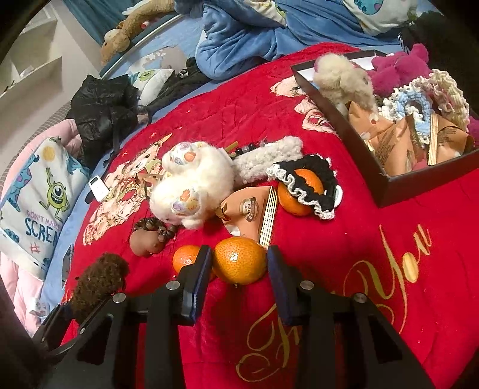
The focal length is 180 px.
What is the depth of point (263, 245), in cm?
15.0
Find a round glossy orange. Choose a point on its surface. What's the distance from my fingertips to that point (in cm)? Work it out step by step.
Where the fingertips would meet: at (240, 253), depth: about 12.9 cm
Round glossy orange: at (239, 260), depth: about 11.2 cm
Ahead = object depth - fingertip depth = 11.2 - 12.9 = -1.7 cm
Right of the fingertips: about 0.0 cm
Down from the fingertips: about 0.0 cm
Straight-line distance = sqrt(ahead^2 + right^2 + down^2) = sqrt((-1.7)^2 + 0.0^2 + 0.0^2) = 1.7 cm
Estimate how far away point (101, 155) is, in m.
0.78
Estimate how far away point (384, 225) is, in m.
0.11
